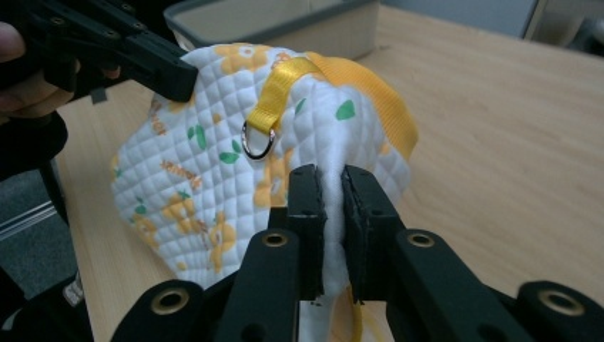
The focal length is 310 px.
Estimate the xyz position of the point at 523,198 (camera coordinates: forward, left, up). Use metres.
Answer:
(0.249, -0.180, -0.023)

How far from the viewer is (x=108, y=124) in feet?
1.311

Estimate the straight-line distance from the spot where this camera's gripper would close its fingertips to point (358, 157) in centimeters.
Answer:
1.7

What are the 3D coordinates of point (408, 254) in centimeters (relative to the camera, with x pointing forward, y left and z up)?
(6.2, -2.2, -1.7)

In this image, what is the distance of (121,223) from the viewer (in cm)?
27.6

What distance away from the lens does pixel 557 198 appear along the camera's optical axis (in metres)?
0.245

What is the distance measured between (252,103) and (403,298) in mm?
118

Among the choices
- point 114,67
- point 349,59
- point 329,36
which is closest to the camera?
point 114,67

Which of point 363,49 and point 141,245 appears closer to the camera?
point 141,245

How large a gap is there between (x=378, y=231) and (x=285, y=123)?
0.068 meters

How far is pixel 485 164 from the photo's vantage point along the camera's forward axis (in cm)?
28.0

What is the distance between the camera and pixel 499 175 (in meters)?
0.269

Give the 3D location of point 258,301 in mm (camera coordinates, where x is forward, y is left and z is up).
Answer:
(51, 7, -21)

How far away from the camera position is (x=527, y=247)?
0.219 meters

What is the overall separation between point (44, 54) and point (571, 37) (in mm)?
2004

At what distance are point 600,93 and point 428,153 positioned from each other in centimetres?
21.5

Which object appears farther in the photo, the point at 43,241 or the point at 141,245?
the point at 43,241

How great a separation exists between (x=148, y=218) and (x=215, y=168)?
0.074 m

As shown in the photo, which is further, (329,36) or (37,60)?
(329,36)

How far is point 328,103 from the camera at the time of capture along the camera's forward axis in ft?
0.347

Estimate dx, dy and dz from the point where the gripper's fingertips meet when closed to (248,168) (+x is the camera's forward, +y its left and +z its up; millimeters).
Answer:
(39, 35, 7)

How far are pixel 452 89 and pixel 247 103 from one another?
1.003ft

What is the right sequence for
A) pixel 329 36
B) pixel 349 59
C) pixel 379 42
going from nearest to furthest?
pixel 329 36 → pixel 349 59 → pixel 379 42

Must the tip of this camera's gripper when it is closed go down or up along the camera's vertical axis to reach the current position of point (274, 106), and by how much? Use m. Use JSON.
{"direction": "up", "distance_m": 0.035}

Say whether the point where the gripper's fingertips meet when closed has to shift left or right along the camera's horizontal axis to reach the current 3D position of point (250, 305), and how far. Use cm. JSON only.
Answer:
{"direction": "left", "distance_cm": 1.7}

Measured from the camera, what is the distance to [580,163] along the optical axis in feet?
0.881

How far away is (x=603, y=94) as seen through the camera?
333 millimetres
